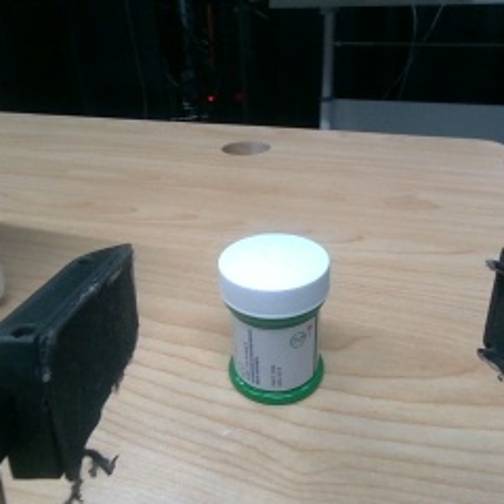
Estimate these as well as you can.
(1) Jaw opening for the white lid near x=271, y=265? (in inches)
Solution: 1.5 inches
